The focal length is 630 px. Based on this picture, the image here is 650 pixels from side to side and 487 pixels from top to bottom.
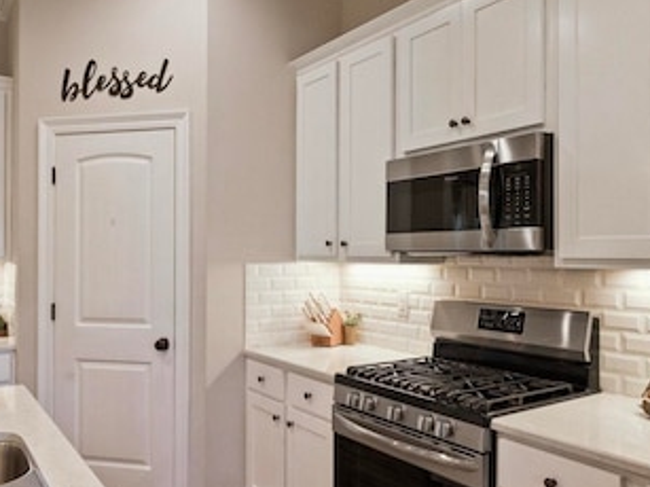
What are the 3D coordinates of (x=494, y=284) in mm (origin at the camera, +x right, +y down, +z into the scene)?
(711, 173, 2684)

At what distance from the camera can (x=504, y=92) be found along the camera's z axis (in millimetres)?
2249

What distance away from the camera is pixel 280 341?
3.41 metres

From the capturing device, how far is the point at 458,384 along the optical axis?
2.22m

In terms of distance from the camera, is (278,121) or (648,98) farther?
(278,121)

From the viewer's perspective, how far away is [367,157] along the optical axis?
2.88m

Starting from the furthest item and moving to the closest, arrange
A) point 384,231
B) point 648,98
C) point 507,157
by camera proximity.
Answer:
point 384,231 > point 507,157 > point 648,98

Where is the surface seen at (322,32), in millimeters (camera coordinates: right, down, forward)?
(-15, -1213, 3639)

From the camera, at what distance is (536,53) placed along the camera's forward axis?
2.14 metres

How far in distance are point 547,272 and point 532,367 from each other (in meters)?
0.37

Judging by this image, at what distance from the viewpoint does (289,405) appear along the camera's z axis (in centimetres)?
294

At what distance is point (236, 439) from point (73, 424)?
34.3 inches

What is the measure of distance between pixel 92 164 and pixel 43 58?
0.65m

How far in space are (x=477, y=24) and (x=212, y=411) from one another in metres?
2.21

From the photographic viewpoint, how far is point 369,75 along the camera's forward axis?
2.86 meters

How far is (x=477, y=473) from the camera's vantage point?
1.92m

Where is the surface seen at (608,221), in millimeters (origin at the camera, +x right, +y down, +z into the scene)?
(856, -68, 1937)

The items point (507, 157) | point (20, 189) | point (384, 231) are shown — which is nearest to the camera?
point (507, 157)

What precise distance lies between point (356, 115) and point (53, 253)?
176cm

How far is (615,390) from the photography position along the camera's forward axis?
223cm

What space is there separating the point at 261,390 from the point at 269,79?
165cm

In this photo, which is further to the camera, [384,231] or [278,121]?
[278,121]

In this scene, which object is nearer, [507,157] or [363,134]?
[507,157]
